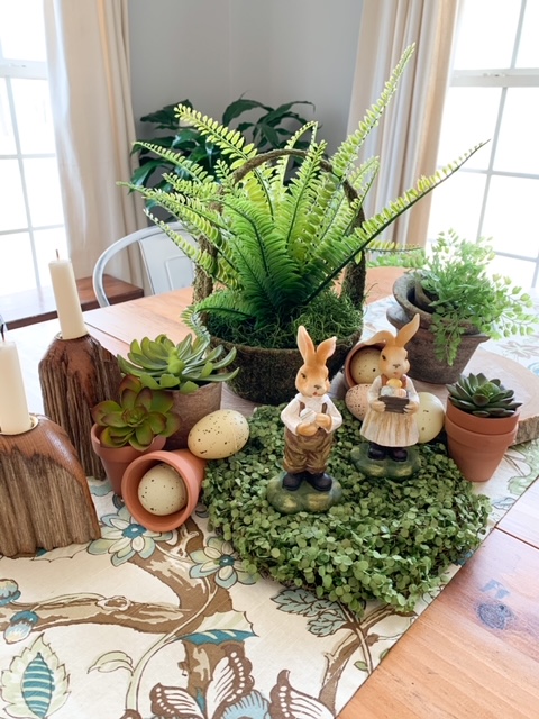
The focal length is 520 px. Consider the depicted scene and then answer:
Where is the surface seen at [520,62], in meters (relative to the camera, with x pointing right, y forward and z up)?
(1.05, 2.17, 1.24)

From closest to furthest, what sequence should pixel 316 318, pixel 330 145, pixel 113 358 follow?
pixel 113 358
pixel 316 318
pixel 330 145

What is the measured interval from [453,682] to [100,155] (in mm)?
2405

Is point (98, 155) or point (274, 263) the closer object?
point (274, 263)

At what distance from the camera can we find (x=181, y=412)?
0.68 metres

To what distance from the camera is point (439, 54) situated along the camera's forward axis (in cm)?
215

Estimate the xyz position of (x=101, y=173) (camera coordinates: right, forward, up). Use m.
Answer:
(-0.76, 2.37, 0.84)

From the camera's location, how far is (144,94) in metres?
2.58

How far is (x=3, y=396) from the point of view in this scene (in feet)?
1.77

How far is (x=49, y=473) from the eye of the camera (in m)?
0.56

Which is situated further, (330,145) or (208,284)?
(330,145)

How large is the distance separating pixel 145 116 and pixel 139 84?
0.15 metres

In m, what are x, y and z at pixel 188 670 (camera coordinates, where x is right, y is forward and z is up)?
(-0.07, 0.48, -0.28)

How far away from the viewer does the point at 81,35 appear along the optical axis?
2125 mm

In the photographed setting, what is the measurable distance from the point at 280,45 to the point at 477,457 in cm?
277

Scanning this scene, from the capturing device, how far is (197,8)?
2.66m

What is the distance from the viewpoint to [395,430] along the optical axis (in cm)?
64

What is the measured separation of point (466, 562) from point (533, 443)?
1.08ft

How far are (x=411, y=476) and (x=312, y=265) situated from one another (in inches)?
13.4

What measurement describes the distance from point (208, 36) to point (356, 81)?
3.06 feet

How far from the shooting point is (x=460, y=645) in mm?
501

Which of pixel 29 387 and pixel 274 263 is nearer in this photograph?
pixel 274 263

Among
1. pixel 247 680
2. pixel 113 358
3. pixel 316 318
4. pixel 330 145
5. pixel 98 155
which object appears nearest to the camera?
pixel 247 680
